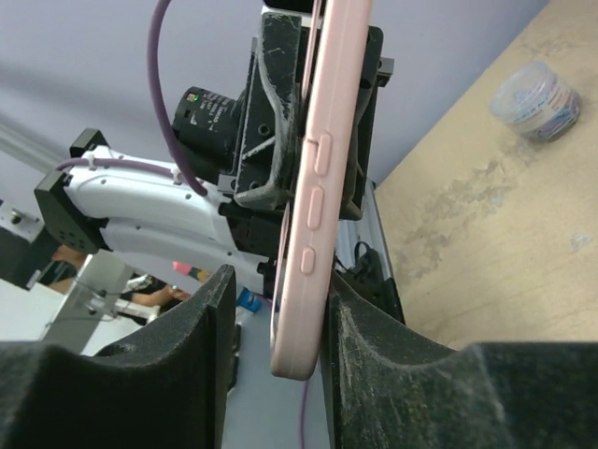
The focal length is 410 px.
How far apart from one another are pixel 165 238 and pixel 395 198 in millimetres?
340

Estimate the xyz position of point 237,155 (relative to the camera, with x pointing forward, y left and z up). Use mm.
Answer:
(255, 39, 43)

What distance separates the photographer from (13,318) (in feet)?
7.96

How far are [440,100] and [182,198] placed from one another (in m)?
0.44

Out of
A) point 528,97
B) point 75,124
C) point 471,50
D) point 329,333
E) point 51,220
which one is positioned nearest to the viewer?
point 329,333

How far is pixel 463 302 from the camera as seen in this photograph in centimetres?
38.7

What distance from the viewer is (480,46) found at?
0.58 meters

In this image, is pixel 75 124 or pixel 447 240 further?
pixel 75 124

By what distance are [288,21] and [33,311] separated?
2953 mm

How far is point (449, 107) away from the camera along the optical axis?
24.91 inches

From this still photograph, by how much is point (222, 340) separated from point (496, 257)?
1.114 ft

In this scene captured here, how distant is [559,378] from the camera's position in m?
0.03

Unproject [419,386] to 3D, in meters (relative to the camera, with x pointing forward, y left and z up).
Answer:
(0.048, -0.014, -0.019)

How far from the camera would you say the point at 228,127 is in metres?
0.29

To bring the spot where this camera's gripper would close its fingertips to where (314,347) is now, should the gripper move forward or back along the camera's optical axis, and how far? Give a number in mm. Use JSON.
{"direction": "back", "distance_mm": 41}

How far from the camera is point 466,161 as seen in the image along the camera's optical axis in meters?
0.50

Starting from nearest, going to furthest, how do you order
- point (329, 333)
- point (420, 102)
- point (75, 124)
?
1. point (329, 333)
2. point (420, 102)
3. point (75, 124)

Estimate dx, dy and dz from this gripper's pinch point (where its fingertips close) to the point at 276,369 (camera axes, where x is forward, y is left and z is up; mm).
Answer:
(-39, -3, -22)

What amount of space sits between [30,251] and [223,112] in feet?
3.54

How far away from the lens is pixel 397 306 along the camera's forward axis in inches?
18.32

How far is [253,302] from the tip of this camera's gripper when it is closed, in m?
0.70

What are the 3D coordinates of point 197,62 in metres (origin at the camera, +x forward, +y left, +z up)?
(0.612, 0.155, 0.246)

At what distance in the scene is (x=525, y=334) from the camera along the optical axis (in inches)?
12.49

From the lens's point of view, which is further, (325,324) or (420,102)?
(420,102)

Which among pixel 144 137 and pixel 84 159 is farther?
pixel 144 137

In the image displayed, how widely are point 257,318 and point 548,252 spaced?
23.63 inches

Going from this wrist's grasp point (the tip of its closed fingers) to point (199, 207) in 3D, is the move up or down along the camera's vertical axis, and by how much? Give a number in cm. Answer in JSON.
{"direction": "up", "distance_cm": 3.3}
